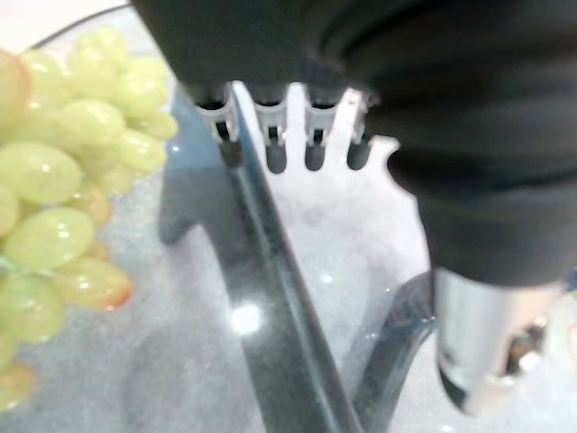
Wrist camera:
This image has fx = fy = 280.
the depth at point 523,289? about 65mm
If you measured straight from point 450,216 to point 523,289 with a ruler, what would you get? about 23mm
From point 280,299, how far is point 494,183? about 131mm
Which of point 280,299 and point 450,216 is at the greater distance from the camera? point 280,299
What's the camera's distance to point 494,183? about 60mm
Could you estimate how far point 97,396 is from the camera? about 143mm
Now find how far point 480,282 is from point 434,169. about 32mm
